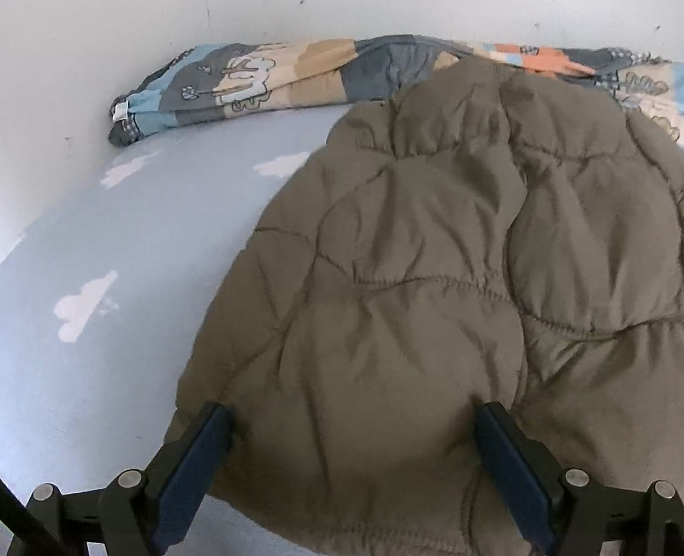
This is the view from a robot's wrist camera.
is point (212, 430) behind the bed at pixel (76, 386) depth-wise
no

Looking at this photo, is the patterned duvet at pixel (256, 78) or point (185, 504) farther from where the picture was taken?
patterned duvet at pixel (256, 78)

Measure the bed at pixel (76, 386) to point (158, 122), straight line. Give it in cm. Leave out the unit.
69.4

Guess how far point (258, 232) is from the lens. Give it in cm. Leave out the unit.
17.7

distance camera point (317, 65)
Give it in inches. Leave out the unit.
23.4

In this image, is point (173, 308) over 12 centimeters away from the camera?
yes

